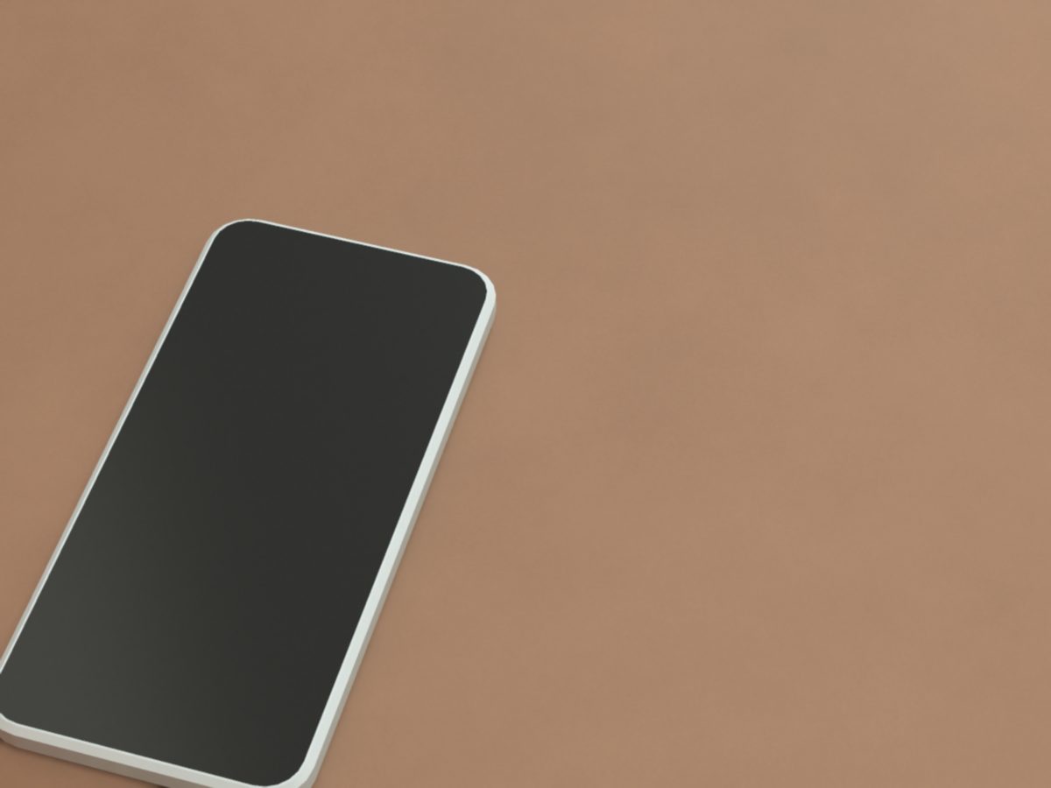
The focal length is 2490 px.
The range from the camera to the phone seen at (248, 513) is 54.7 cm.
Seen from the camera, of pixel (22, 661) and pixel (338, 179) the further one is pixel (338, 179).
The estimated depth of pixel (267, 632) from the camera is 52.7 cm.
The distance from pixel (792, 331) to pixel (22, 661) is 19.5 cm.
